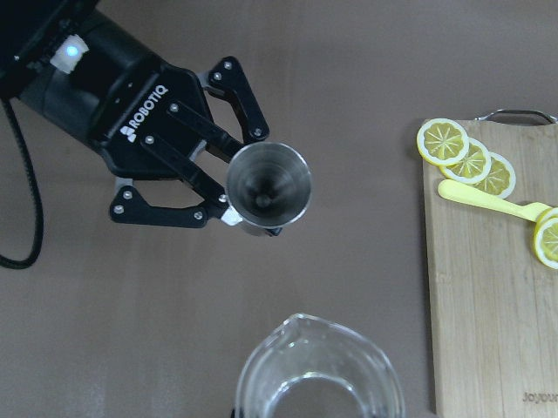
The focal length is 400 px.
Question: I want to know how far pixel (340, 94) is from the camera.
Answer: Approximately 49.8 cm.

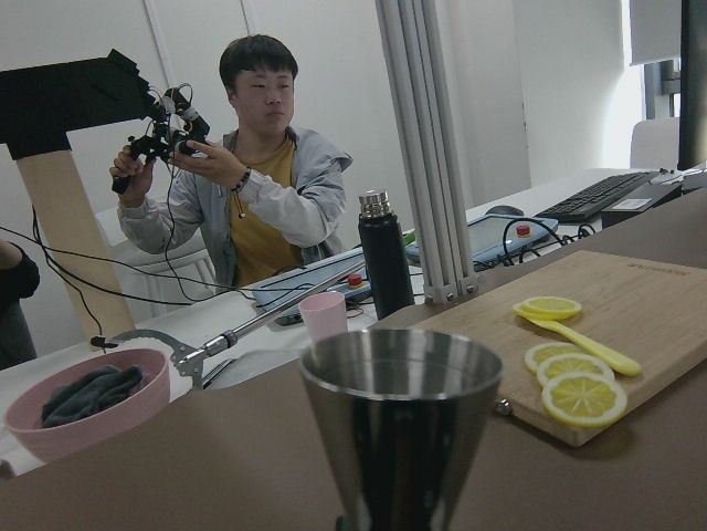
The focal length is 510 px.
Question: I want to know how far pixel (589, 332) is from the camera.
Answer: Approximately 48.5 cm.

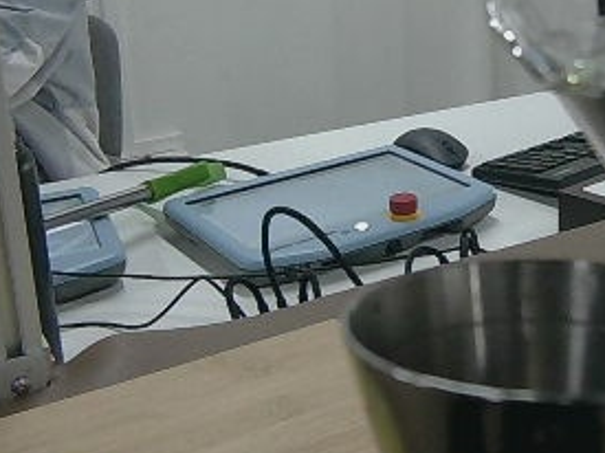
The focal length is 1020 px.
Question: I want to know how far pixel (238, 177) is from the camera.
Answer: Approximately 123.9 cm.

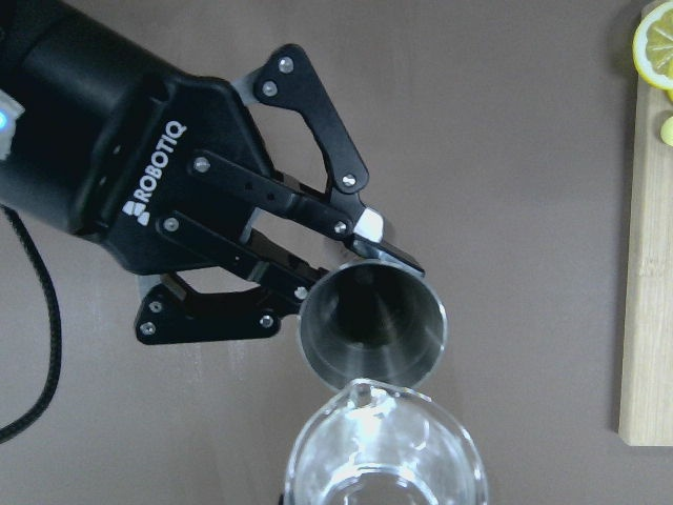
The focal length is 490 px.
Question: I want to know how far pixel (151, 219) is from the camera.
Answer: Approximately 18.0 cm.

